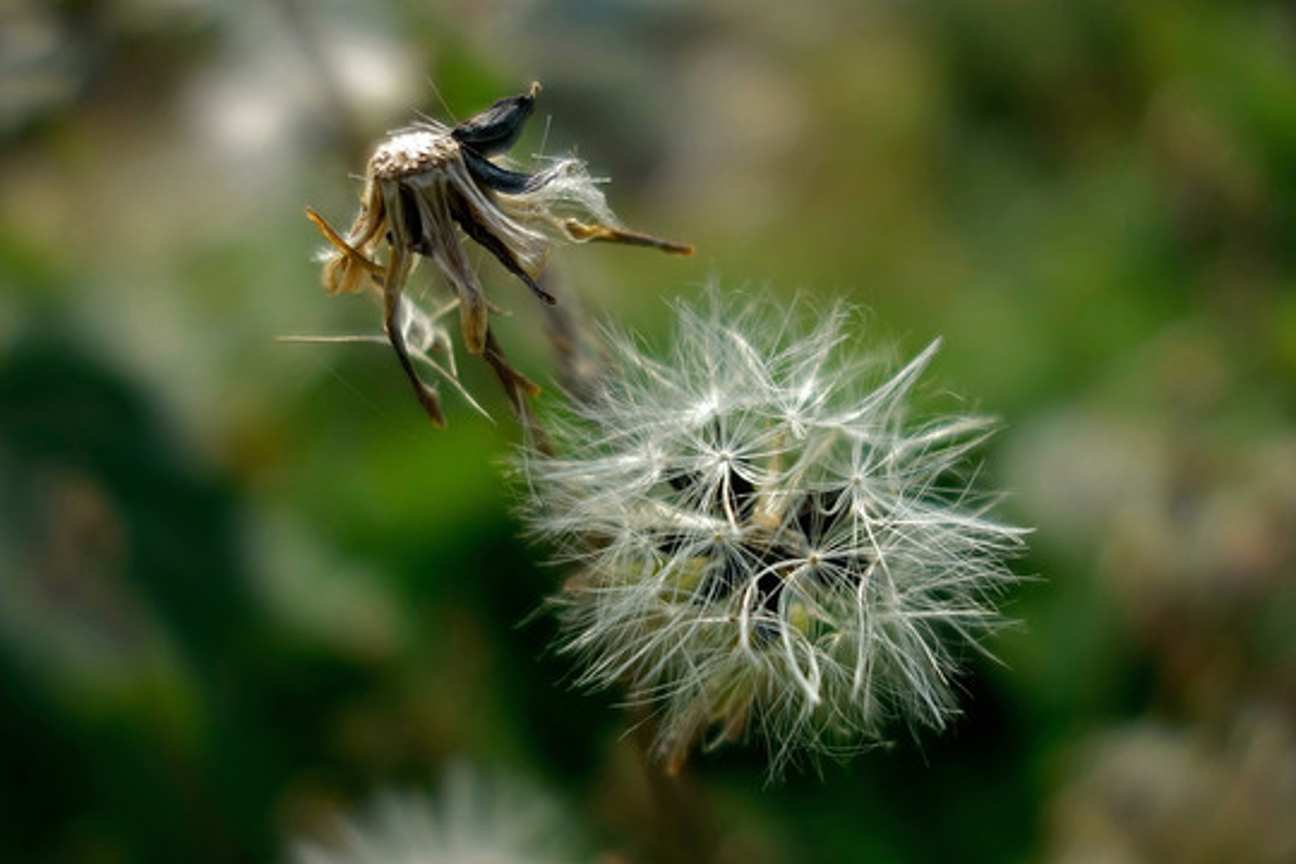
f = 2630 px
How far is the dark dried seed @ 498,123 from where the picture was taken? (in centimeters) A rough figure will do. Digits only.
14
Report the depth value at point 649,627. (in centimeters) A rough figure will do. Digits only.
15
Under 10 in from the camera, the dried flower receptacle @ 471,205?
Yes
